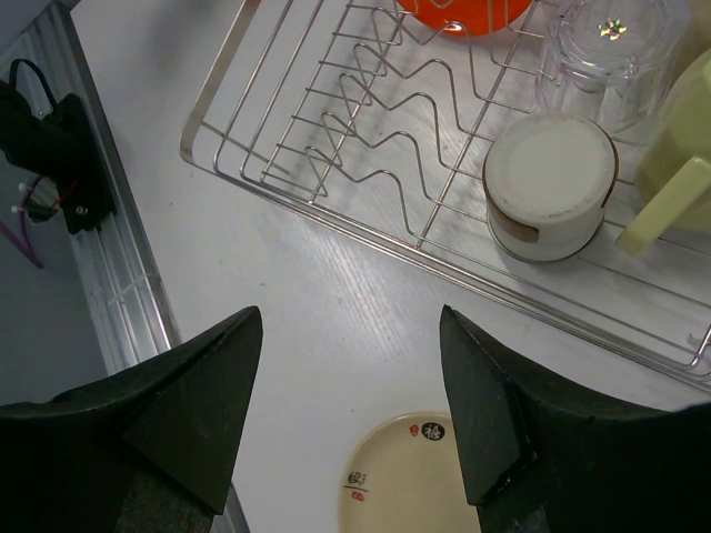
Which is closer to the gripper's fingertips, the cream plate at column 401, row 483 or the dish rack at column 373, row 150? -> cream plate
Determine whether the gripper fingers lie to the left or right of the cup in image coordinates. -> left
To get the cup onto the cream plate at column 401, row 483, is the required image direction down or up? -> down
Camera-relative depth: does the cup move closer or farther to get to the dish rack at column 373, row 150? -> farther
